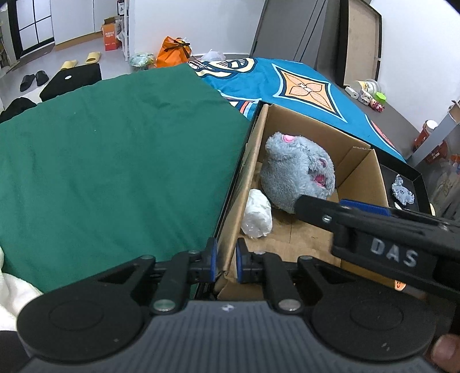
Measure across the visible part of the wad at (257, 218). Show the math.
Physical size ~ 4.5 cm
Opposite edges: (253, 237), (264, 195)
Size in pixels = sqrt((264 - 253)**2 + (237 - 195)**2) = 43 px
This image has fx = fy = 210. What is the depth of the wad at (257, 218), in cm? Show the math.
Distance from the camera = focal length * physical size / size in pixels = 210 * 4.5 / 43 = 22.0 cm
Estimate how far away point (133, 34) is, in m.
0.962
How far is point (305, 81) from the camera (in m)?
0.486
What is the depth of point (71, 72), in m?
0.731
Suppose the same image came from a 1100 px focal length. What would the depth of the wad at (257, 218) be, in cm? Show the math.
Distance from the camera = focal length * physical size / size in pixels = 1100 * 4.5 / 43 = 115.1 cm
